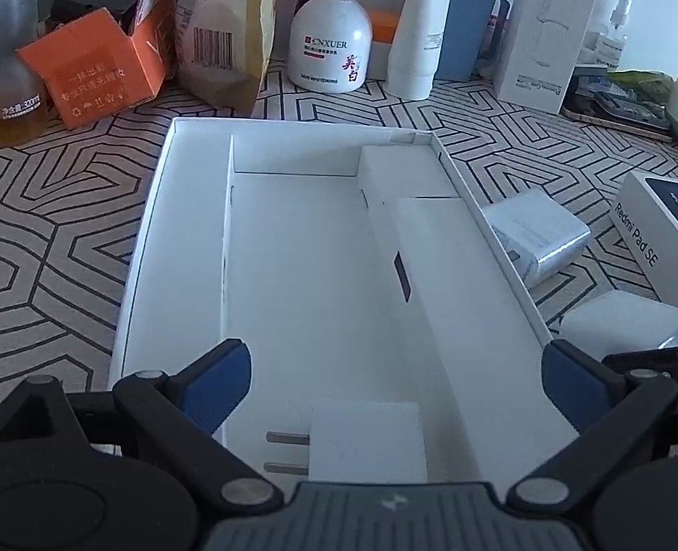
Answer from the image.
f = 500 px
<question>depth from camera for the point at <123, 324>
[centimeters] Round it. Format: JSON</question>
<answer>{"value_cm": 17}</answer>
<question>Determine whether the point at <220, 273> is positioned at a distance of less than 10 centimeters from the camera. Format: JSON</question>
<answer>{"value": false}</answer>
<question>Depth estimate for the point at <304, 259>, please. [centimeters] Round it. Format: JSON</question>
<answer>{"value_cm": 27}</answer>
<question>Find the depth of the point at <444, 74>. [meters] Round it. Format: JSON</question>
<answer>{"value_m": 0.50}</answer>
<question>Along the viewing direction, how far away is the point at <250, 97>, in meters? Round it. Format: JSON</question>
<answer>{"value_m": 0.36}</answer>
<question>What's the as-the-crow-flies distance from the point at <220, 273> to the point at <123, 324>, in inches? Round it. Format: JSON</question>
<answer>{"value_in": 2}</answer>
